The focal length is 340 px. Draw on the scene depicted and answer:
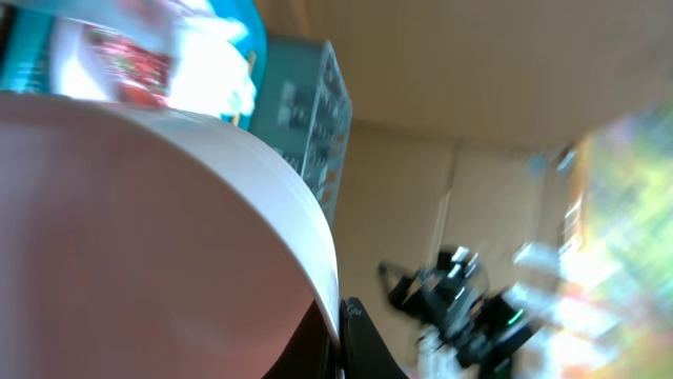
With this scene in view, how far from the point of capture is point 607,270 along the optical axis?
3.572 ft

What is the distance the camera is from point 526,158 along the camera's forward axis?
3.775 feet

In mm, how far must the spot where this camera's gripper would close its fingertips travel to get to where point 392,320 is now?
1124

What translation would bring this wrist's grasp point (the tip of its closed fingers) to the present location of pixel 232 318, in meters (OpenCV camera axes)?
(-0.041, 0.017, 0.041)

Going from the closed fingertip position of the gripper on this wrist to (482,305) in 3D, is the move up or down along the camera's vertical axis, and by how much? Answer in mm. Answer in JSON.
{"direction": "down", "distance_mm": 144}

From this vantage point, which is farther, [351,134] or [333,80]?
[351,134]

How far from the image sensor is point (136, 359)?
0.424ft

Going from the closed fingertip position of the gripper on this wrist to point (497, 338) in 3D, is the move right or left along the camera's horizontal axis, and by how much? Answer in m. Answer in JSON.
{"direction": "right", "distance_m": 0.242}

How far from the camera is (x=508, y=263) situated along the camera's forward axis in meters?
1.114

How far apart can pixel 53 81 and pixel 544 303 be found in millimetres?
1293

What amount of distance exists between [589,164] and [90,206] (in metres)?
1.379

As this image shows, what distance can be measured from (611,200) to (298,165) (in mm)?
1149

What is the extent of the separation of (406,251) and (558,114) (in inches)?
23.35

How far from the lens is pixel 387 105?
1015 millimetres

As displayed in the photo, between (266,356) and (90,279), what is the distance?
0.231 ft

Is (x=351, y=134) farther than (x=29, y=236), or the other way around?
(x=351, y=134)

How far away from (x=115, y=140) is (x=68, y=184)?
0.023 meters

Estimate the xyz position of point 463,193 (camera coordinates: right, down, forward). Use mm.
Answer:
(426, 9, 1157)

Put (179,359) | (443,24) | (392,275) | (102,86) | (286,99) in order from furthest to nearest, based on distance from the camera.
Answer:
(443,24) > (392,275) > (286,99) > (102,86) > (179,359)

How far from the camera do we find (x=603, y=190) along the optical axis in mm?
1118

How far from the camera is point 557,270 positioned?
109.7 centimetres

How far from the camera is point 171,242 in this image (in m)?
0.129

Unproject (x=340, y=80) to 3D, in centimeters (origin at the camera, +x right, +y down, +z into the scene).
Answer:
(0.5, -20.9, 64.9)

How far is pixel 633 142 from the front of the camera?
3.711 ft

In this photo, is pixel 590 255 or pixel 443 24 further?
pixel 590 255

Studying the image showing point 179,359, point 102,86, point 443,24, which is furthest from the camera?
point 443,24

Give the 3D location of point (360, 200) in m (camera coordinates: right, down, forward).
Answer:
(0.078, 0.034, 1.186)
